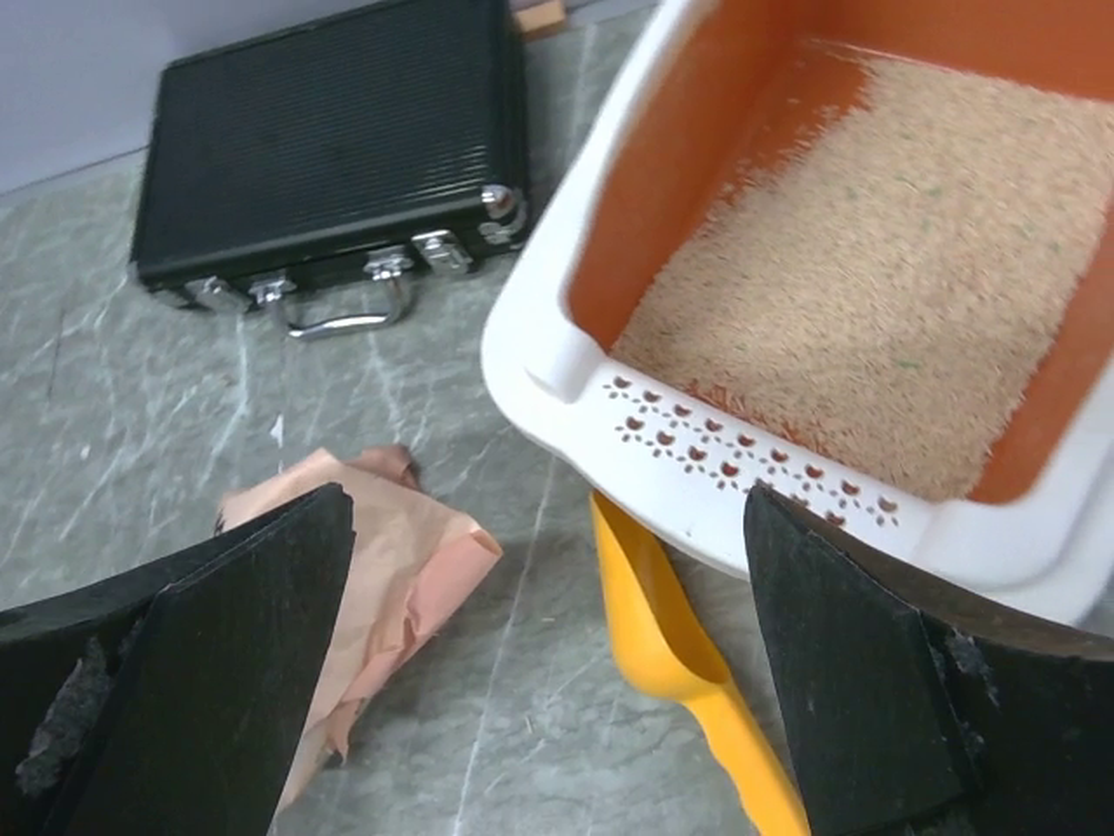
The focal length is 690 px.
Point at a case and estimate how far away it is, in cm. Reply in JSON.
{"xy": [342, 148], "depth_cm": 47.7}
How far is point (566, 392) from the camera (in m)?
0.320
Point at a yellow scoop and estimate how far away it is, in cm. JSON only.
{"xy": [667, 657], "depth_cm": 33.3}
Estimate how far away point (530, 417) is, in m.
0.329
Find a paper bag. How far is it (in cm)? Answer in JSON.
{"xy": [423, 552], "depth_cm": 31.0}
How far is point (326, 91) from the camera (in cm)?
49.7
